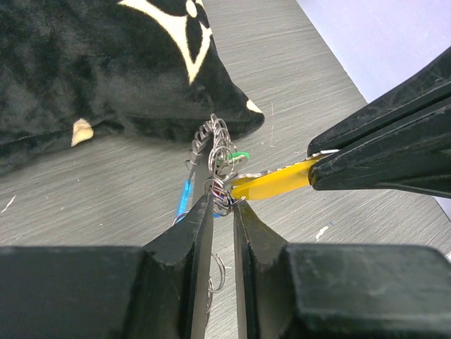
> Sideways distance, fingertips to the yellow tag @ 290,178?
right by 2.6 cm
